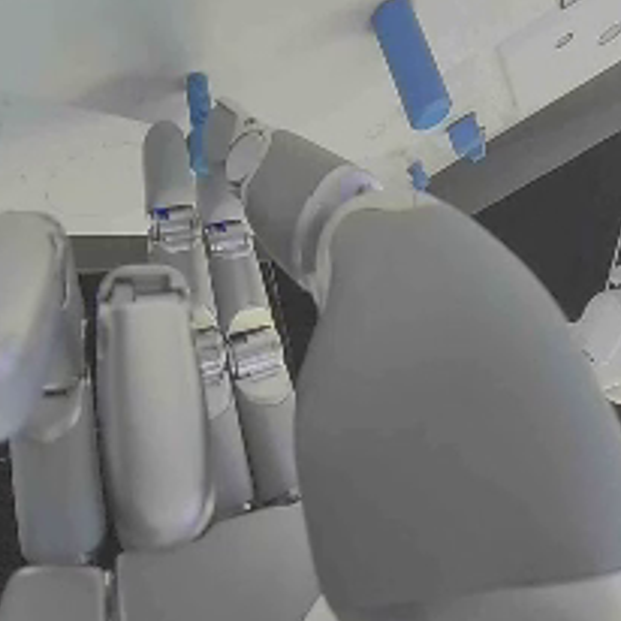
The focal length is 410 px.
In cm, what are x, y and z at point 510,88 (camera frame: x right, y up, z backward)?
(14.1, 12.3, -24.7)

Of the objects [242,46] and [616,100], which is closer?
[242,46]

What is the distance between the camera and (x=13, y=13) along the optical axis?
0.248ft

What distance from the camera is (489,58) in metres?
0.201

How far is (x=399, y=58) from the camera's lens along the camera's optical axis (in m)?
0.125

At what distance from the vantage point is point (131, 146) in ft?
0.564

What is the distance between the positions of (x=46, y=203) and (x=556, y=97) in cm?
39.2

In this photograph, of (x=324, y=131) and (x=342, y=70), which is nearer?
(x=342, y=70)

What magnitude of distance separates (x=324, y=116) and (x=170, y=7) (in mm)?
112

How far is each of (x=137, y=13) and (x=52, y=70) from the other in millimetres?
30

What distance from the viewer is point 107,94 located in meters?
0.120

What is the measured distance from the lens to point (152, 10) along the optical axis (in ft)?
0.326

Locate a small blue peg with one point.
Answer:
(197,110)

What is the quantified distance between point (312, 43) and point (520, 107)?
227mm

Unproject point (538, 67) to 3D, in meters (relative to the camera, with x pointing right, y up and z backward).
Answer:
(0.154, 0.129, -0.229)

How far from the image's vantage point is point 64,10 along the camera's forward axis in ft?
0.277

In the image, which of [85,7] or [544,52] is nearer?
[85,7]

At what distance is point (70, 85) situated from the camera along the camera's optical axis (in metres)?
0.107
